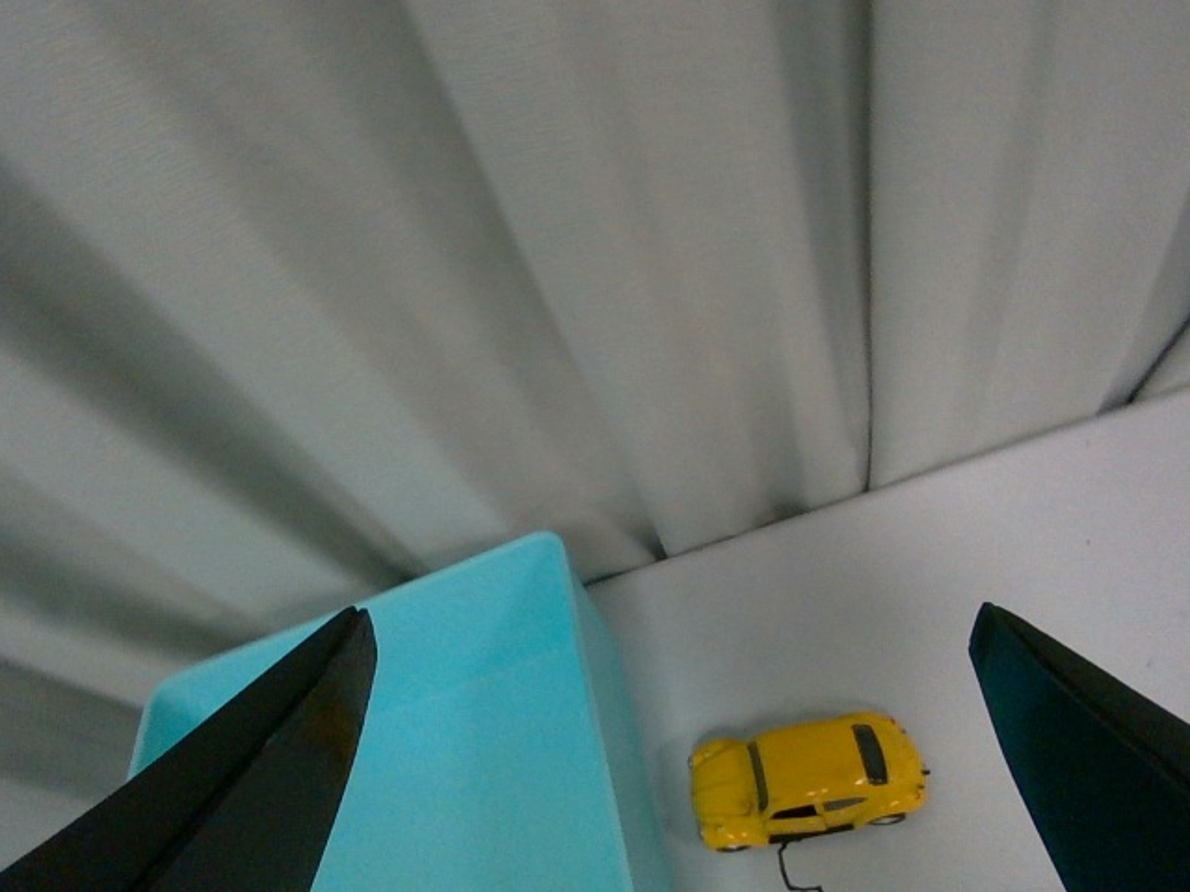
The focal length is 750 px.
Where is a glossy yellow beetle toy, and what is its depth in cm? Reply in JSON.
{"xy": [845, 772], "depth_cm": 32.0}
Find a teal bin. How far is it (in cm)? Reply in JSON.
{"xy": [502, 779], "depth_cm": 40.3}
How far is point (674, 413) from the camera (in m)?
0.34
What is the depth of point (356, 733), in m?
0.09
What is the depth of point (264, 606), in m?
0.40
